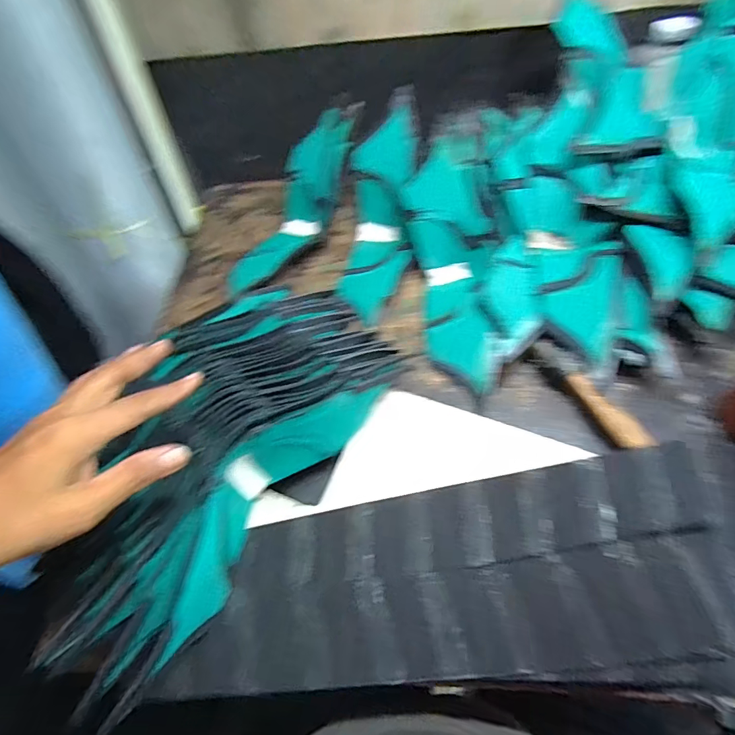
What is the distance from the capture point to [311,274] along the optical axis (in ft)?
1.708

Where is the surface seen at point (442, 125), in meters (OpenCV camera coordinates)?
(0.084, -0.273, 0.470)

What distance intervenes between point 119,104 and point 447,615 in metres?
0.617

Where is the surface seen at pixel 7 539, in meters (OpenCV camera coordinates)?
(-0.176, 0.084, 0.204)

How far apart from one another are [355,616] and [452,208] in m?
0.409

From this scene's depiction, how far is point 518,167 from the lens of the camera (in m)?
0.436

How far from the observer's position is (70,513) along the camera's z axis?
0.717 feet

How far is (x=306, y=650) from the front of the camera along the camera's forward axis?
0.980 feet

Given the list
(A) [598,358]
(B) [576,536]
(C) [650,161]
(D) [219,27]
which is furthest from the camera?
(D) [219,27]

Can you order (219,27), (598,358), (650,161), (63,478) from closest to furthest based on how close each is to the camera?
(63,478) → (598,358) → (650,161) → (219,27)

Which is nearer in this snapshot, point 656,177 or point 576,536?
point 576,536

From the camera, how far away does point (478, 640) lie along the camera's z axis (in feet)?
0.966

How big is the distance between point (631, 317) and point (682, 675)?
28.4 centimetres

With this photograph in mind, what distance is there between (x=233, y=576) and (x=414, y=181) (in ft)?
1.426

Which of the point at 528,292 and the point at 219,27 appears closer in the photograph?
the point at 528,292

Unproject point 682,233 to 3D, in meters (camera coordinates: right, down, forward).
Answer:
(0.294, -0.124, 0.389)

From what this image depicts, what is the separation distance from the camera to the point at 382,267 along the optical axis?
521mm

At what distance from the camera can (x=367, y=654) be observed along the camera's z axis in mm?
296

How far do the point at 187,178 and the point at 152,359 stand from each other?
42.9 cm

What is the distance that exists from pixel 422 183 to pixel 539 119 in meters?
0.132

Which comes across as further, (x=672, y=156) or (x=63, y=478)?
(x=672, y=156)

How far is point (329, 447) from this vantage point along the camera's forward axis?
1.245ft

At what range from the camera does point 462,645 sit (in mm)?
293
